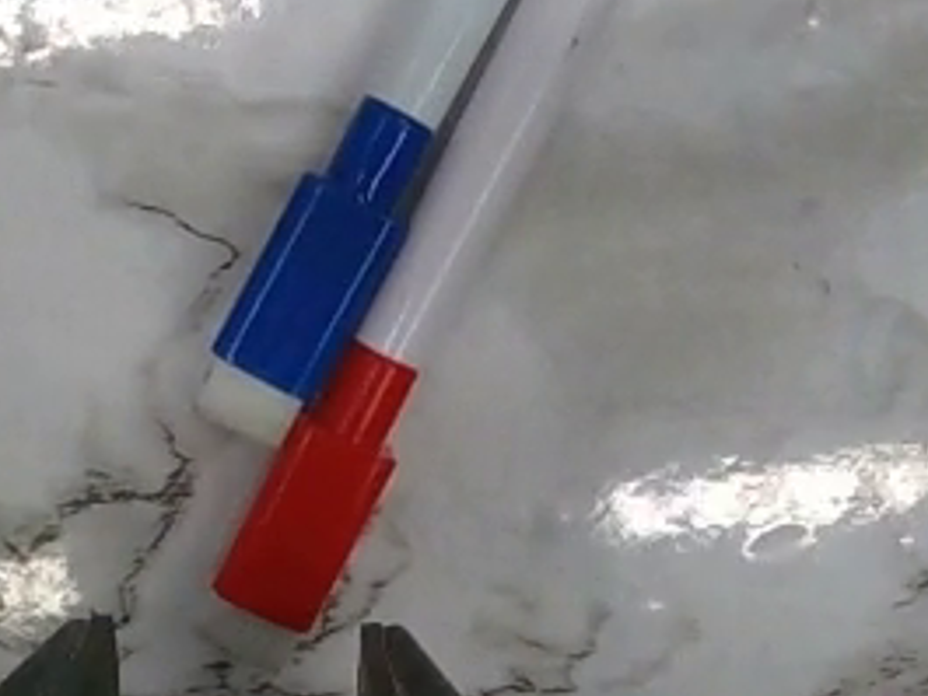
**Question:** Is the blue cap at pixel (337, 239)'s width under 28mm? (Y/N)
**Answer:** Y

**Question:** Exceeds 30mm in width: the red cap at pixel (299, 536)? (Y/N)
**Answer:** N

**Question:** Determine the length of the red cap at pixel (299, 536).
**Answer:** 33mm

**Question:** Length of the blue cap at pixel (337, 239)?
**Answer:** 33mm

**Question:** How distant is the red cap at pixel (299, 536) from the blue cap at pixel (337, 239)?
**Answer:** 34mm

